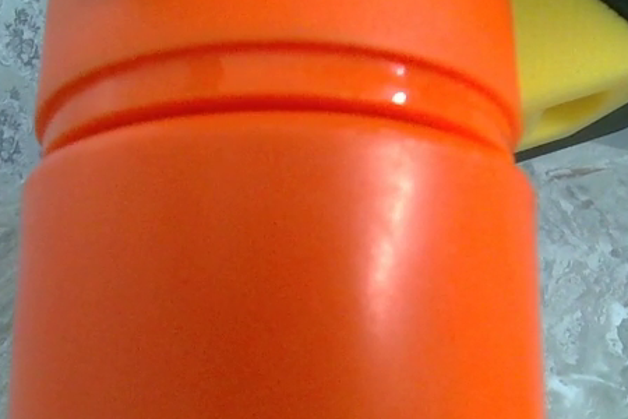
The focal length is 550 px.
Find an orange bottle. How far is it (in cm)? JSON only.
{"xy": [278, 395], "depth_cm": 4.6}
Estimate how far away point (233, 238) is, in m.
0.047
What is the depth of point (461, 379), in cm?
4.9
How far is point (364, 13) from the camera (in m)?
0.049
